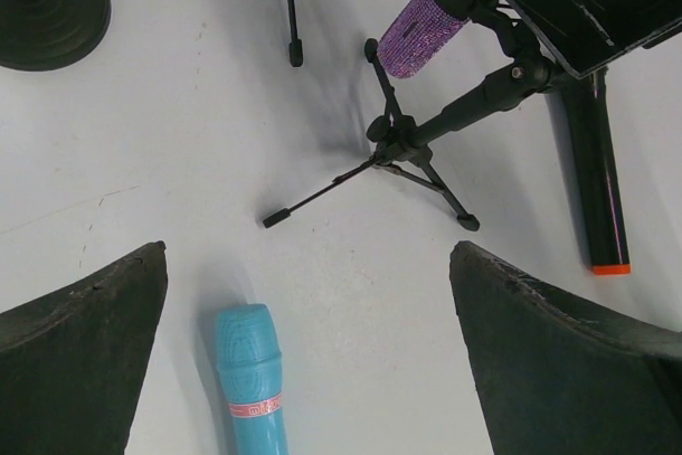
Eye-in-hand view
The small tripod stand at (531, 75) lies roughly 6.9 inches from the fingertips.
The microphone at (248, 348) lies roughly 7.6 inches from the fingertips.
